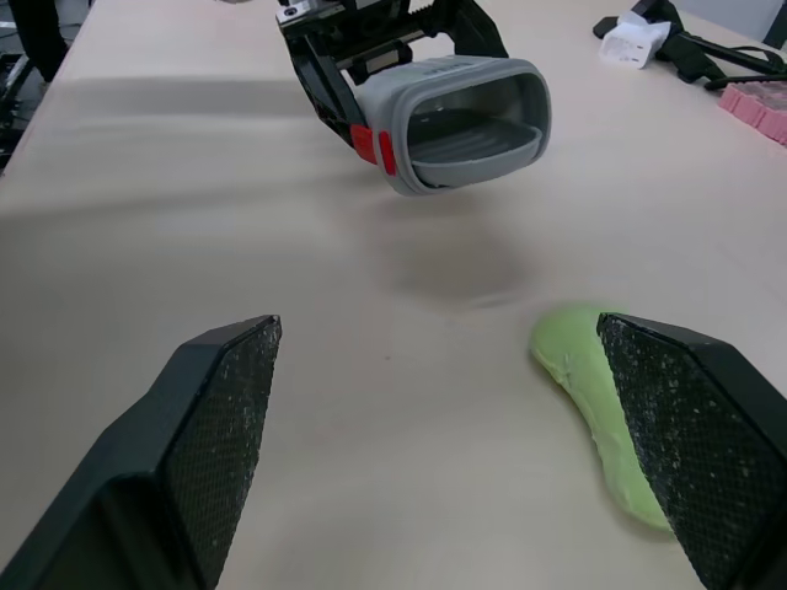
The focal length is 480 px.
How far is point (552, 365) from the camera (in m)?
0.18
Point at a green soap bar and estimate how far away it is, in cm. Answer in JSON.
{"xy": [563, 338], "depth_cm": 18.2}
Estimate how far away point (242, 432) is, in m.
0.08
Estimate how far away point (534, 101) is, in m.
0.19
